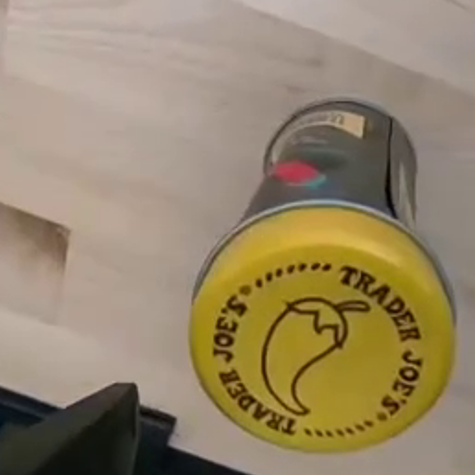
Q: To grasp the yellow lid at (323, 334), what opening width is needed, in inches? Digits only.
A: 1.8
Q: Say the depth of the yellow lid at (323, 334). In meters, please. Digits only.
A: 0.107
